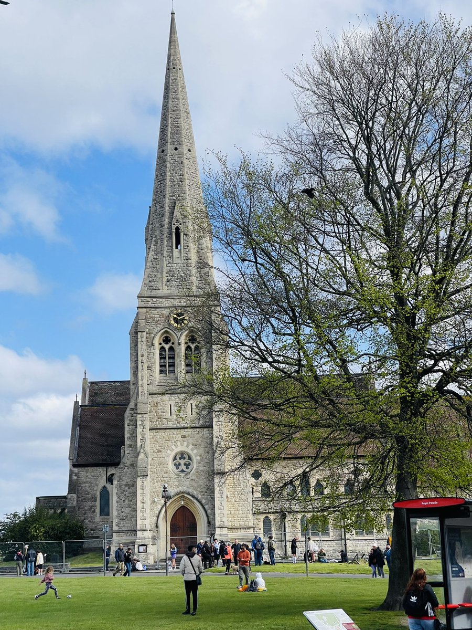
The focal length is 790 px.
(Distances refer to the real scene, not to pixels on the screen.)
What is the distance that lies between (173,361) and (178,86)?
21.6 m

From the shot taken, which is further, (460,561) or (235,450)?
(235,450)

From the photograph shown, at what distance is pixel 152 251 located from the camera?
53.2 m

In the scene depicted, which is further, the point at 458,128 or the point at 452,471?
the point at 458,128

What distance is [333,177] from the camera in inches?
859

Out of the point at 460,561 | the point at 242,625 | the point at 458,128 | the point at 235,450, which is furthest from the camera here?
the point at 235,450

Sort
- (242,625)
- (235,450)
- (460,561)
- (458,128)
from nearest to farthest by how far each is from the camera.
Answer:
(460,561), (242,625), (458,128), (235,450)

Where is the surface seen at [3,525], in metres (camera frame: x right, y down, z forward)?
(-15.58, 14.07, 53.09)

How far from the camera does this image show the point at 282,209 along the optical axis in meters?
21.0

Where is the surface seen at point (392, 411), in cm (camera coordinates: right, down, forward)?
(393, 242, 1995)

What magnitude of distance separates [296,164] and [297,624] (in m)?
11.7

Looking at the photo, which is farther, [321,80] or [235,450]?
[235,450]

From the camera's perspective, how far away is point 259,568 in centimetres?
3750

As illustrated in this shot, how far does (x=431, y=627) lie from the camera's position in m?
12.9

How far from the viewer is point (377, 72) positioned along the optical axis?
21359 mm

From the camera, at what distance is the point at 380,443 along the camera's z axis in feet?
62.6

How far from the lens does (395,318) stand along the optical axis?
18422 mm

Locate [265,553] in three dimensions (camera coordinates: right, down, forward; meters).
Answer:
(1.76, 14.44, 48.03)

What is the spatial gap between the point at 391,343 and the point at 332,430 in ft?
8.31

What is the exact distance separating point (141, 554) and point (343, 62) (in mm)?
32817

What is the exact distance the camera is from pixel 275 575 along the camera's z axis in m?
33.5

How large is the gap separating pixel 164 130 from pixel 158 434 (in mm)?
22385

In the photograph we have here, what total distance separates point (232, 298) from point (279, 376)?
8.12ft
